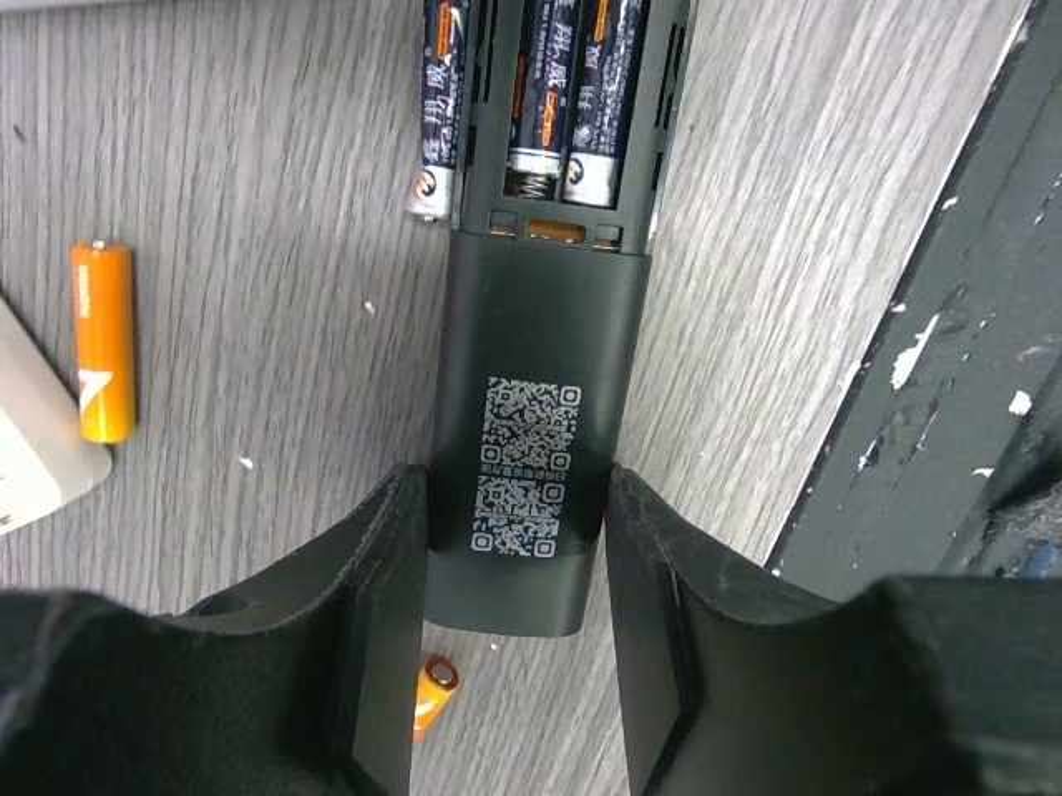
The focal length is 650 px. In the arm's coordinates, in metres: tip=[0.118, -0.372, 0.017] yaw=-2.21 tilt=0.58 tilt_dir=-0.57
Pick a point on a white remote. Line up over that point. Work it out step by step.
White remote: pixel (50, 465)
Going straight down, the gripper lands at: (517, 481)
Gap right in the picture: about -0.098 m
Gap up in the picture: about 0.008 m
Picture right, in the arm's axes = (cos(yaw), sin(yaw)) = (cos(-2.21), sin(-2.21)) = (-0.597, -0.803)
Picture up, in the arm's axes = (-sin(yaw), cos(yaw)) = (0.803, -0.597)
Move = gap right * picture right + gap up * picture up = -0.098 * (-0.597, -0.803) + 0.008 * (0.803, -0.597) = (0.065, 0.074) m
Goal = tip + move = (0.118, -0.372) + (0.065, 0.074) = (0.183, -0.298) m
Length of the move = sqrt(0.065^2 + 0.074^2) = 0.098 m
Lined up before moving (within 0.02 m)? 0.098 >= 0.02, so no
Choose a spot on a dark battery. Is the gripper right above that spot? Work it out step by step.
Dark battery: pixel (551, 108)
Going straight down, the gripper lands at: (517, 481)
Gap right in the picture: about 0.007 m
Gap up in the picture: about 0.078 m
Picture right, in the arm's axes = (cos(yaw), sin(yaw)) = (cos(-2.21), sin(-2.21)) = (-0.597, -0.803)
Picture up, in the arm's axes = (-sin(yaw), cos(yaw)) = (0.803, -0.597)
Move = gap right * picture right + gap up * picture up = 0.007 * (-0.597, -0.803) + 0.078 * (0.803, -0.597) = (0.058, -0.052) m
Goal = tip + move = (0.118, -0.372) + (0.058, -0.052) = (0.176, -0.424) m
Length of the move = sqrt(0.058^2 + (-0.052)^2) = 0.078 m
Lined up (within 0.02 m)? 0.078 >= 0.02, so no
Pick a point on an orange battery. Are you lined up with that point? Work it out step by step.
Orange battery: pixel (102, 264)
Going straight down, the gripper lands at: (517, 481)
Gap right in the picture: about -0.085 m
Gap up in the picture: about 0.049 m
Picture right, in the arm's axes = (cos(yaw), sin(yaw)) = (cos(-2.21), sin(-2.21)) = (-0.597, -0.803)
Picture up, in the arm's axes = (-sin(yaw), cos(yaw)) = (0.803, -0.597)
Move = gap right * picture right + gap up * picture up = -0.085 * (-0.597, -0.803) + 0.049 * (0.803, -0.597) = (0.090, 0.039) m
Goal = tip + move = (0.118, -0.372) + (0.090, 0.039) = (0.208, -0.333) m
Length of the move = sqrt(0.090^2 + 0.039^2) = 0.098 m
Lined up (within 0.02 m)? 0.098 >= 0.02, so no
